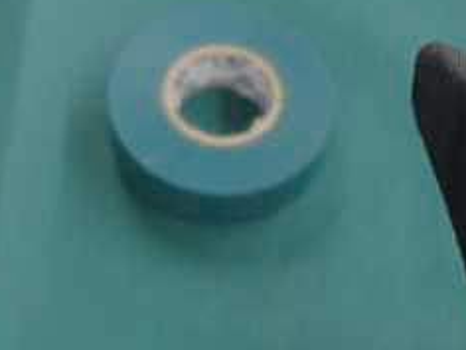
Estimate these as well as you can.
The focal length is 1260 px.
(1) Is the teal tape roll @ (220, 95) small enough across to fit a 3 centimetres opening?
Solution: no
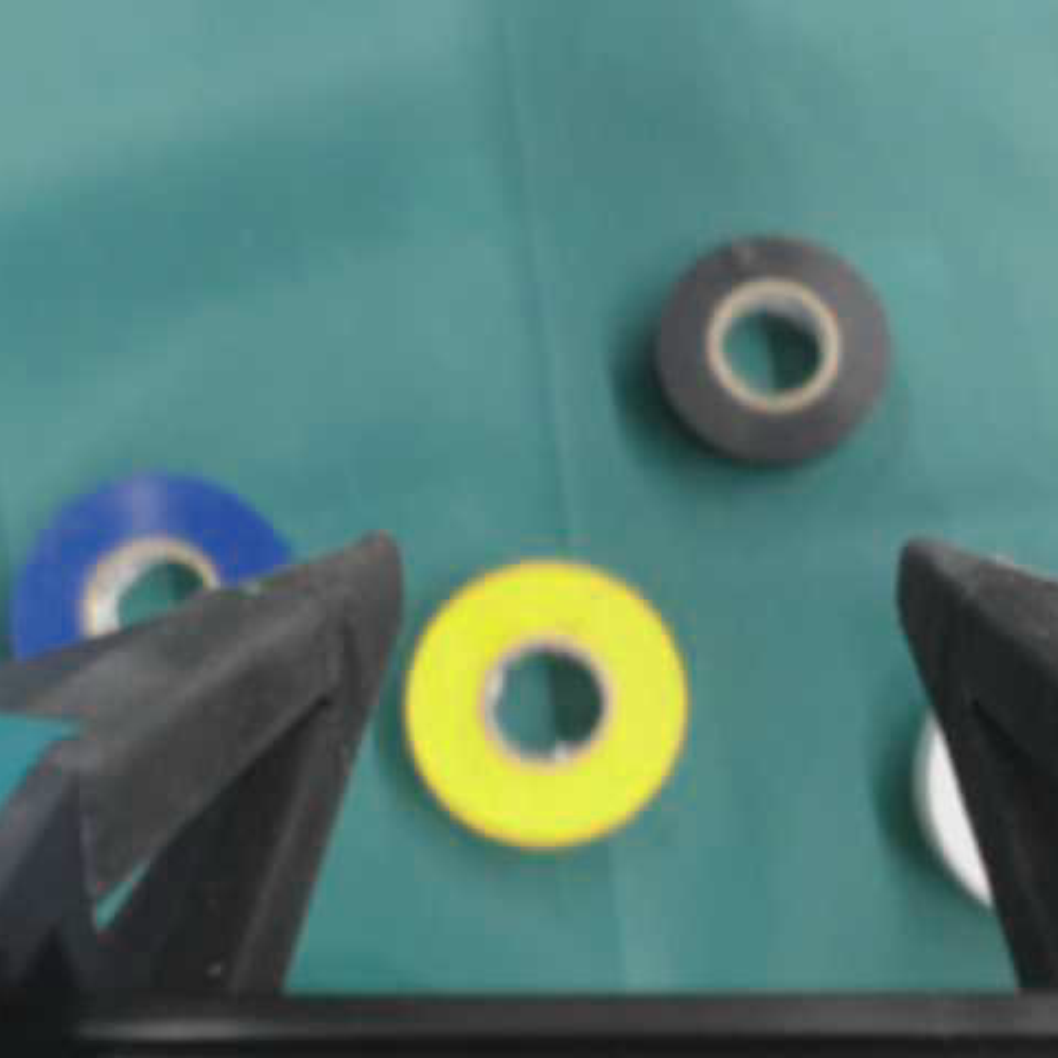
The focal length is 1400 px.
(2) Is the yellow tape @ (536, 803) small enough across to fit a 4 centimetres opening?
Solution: no
